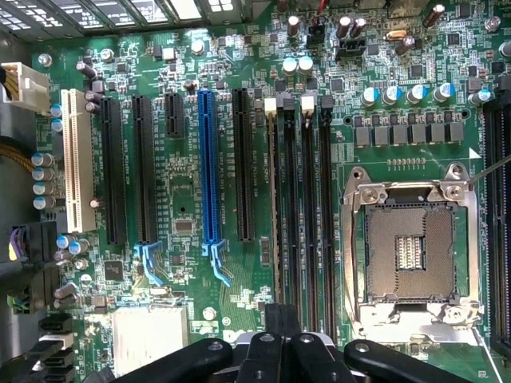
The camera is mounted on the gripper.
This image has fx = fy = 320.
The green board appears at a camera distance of 196 mm.
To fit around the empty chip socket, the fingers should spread 49 mm.
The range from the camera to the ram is 189 mm.
